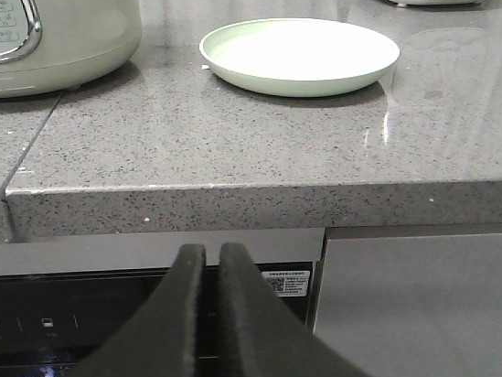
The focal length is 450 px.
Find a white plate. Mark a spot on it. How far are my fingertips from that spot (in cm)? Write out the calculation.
Where the fingertips would meet: pixel (215, 278), depth ≈ 12.0 cm
White plate: pixel (282, 57), depth ≈ 49.8 cm
Forward = object depth - fingertip depth = 49.8 - 12.0 = 37.8 cm
Right of the fingertips ≈ 7.3 cm
Down from the fingertips ≈ -14.8 cm
Distance = sqrt(forward^2 + right^2 + down^2) = sqrt(37.8^2 + 7.3^2 + (-14.8)^2) = 41.2 cm
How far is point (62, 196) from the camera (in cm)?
30.2
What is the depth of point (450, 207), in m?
0.32
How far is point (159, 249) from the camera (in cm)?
34.6
